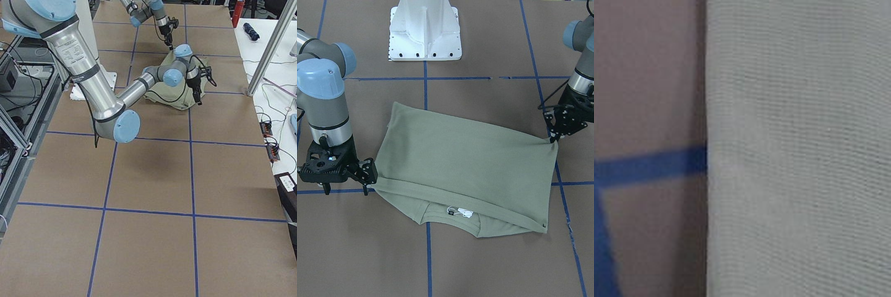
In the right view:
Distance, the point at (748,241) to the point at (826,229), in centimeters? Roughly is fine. ~3 cm
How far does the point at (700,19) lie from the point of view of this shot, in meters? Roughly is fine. About 0.26 m from the camera.
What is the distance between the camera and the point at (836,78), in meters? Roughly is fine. 0.25 m, roughly.
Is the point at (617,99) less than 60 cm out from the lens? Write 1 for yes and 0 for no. 1
